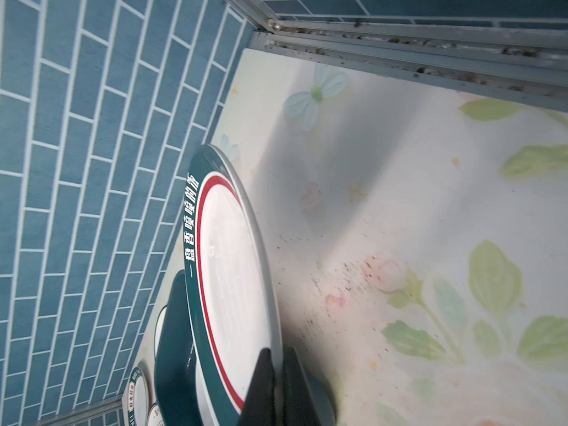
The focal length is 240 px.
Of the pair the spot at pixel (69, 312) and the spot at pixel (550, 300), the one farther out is the spot at pixel (69, 312).
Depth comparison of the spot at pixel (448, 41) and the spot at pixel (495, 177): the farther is the spot at pixel (448, 41).
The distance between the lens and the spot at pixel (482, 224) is 20 centimetres.
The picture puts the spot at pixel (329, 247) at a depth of 30 centimetres.
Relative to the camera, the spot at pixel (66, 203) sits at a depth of 48 centimetres.
